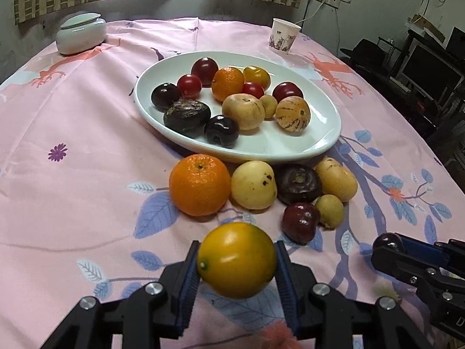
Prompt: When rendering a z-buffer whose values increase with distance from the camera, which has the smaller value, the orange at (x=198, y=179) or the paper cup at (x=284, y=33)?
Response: the orange

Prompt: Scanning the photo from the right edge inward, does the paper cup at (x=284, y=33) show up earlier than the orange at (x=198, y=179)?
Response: yes

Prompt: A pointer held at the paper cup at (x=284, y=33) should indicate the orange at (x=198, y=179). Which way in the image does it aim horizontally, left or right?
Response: left

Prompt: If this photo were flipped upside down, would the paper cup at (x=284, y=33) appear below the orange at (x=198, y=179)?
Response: yes

